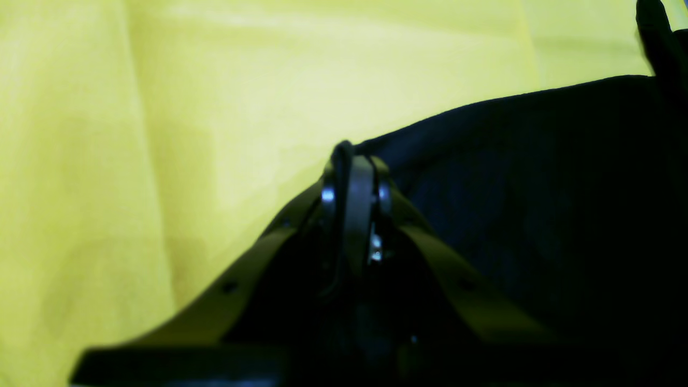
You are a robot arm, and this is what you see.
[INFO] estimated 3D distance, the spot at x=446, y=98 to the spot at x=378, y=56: 4cm
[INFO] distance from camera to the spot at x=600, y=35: 24cm
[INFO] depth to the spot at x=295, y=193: 12cm
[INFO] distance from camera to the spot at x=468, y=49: 17cm
